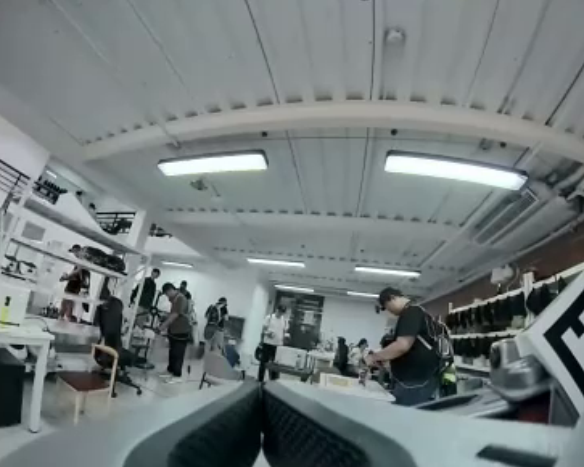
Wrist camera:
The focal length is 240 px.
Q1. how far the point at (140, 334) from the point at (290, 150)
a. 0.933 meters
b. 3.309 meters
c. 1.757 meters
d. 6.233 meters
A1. b

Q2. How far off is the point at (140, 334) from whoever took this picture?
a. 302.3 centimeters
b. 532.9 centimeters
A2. a

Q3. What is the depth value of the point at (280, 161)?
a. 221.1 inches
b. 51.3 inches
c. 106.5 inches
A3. c

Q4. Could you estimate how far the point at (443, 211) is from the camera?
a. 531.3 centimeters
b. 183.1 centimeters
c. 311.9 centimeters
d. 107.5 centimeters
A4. c

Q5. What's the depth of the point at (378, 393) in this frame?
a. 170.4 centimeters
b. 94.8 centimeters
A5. a

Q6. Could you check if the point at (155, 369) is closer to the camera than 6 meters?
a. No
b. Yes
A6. b

